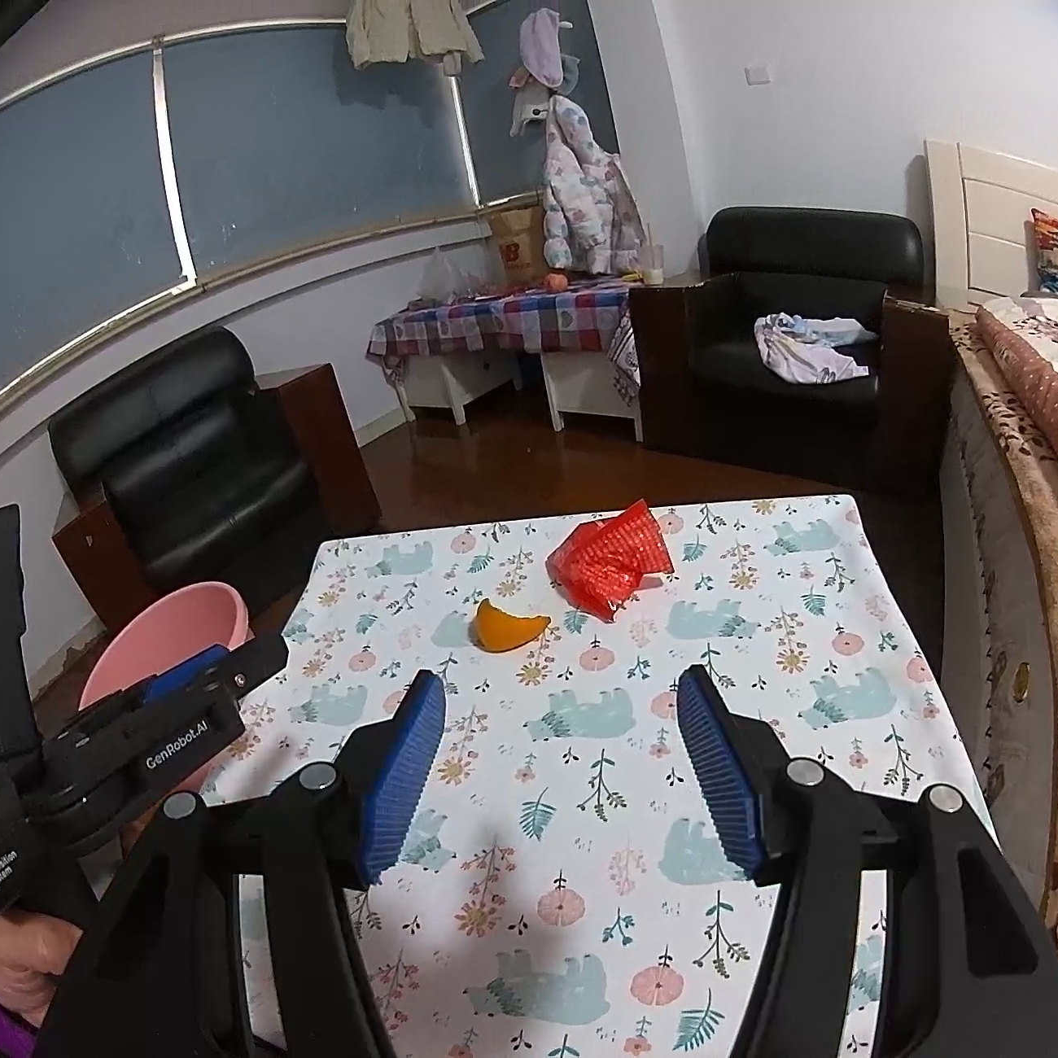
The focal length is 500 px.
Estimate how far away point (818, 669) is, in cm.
28.3
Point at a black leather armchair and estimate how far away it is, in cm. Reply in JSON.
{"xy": [200, 468], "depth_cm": 128.1}
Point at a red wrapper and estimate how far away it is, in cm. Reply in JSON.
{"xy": [602, 560], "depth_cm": 35.8}
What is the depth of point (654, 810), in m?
0.233
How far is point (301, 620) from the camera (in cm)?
39.7
